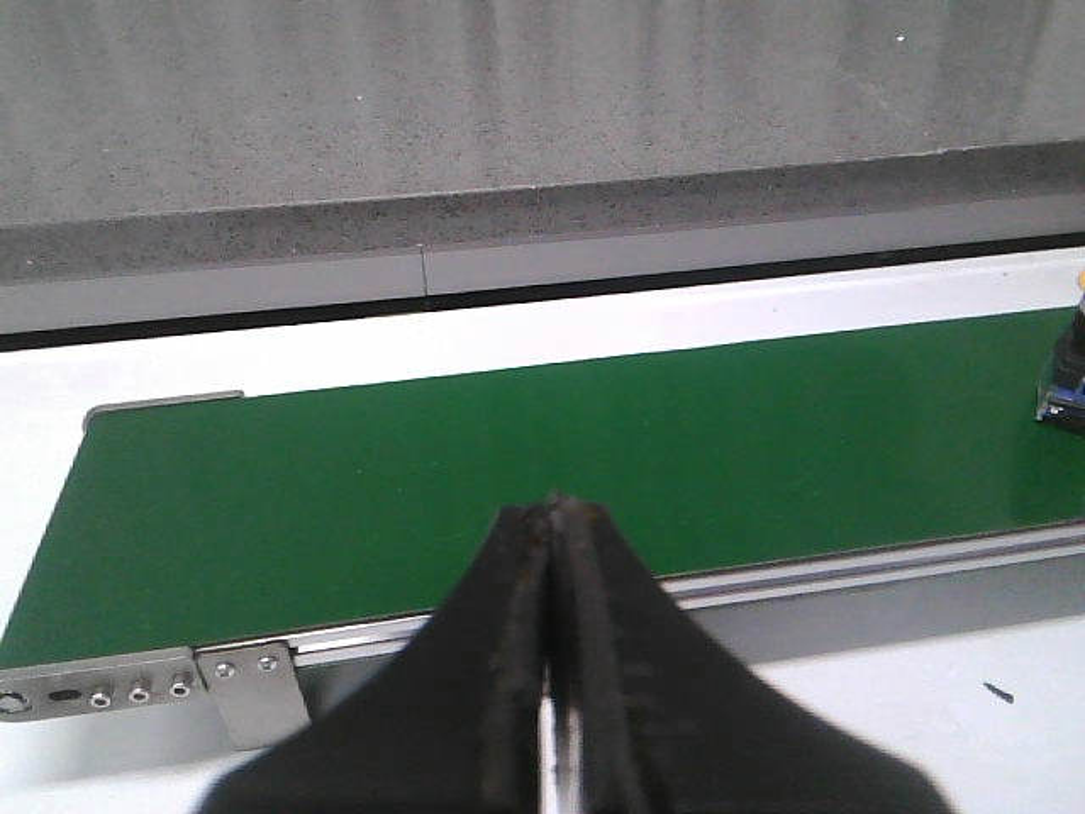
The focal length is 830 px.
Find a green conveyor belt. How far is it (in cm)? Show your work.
Position in the image: (216, 521)
Opposite edges: (45, 542), (1033, 421)
Apparent span = √((1033 - 45)² + (542 - 421)²) = 995 px
Actual span ≈ 45.6 cm
Distance = focal length × actual span / apparent span = 830 × 45.6 / 995 = 38.0 cm
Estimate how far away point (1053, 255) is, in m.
0.660
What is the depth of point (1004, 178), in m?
0.615
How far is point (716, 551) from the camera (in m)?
0.348
